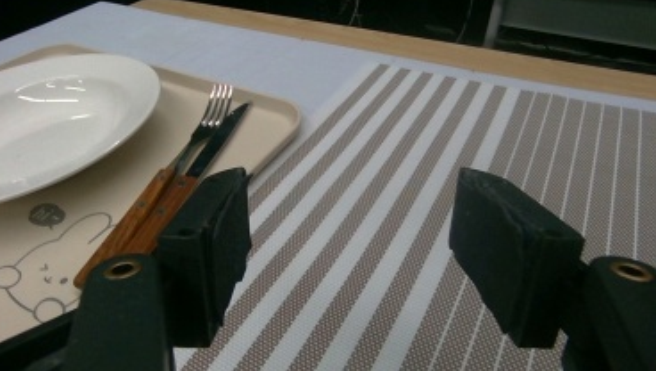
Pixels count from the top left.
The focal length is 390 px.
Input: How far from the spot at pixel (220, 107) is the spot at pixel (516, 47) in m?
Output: Roughly 1.503 m.
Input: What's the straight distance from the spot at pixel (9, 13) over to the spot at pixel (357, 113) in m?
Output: Roughly 0.746 m.
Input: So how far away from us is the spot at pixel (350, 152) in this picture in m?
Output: Roughly 0.296 m.
